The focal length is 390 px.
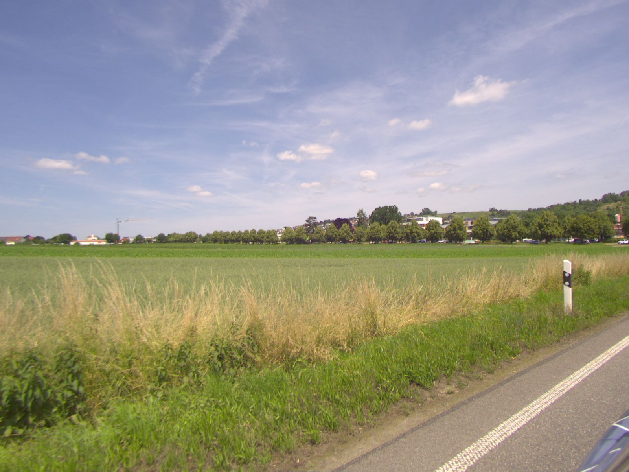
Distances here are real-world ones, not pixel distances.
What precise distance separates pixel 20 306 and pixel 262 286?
18.4 feet

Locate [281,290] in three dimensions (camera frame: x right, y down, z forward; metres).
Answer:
(-0.88, 1.39, 10.40)

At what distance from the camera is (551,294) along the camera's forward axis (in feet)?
27.0

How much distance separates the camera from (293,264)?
22059mm

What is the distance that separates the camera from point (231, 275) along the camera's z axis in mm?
16128

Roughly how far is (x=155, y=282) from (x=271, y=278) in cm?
393

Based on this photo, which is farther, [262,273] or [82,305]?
[262,273]

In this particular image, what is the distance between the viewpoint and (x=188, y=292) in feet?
32.9

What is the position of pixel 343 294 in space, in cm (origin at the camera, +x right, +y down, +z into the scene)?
(70, 136, 943)

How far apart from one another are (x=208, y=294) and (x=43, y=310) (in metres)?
3.41

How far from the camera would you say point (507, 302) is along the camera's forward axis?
8.17 m

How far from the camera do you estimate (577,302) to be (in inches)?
299

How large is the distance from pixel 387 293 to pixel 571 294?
391 centimetres

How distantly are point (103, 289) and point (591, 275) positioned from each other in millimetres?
13826

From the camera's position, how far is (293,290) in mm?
10433

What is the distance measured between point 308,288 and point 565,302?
20.2ft

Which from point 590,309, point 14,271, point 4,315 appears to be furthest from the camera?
point 14,271

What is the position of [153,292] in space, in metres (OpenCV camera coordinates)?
(-4.16, 1.39, 10.04)

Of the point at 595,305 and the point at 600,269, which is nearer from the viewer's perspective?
the point at 595,305

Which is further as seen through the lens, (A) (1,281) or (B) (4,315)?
(A) (1,281)

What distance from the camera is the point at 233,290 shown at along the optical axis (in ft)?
34.8

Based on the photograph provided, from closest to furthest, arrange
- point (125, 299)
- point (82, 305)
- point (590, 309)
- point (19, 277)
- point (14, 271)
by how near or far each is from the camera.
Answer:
point (590, 309)
point (82, 305)
point (125, 299)
point (19, 277)
point (14, 271)

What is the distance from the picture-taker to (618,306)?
25.4ft
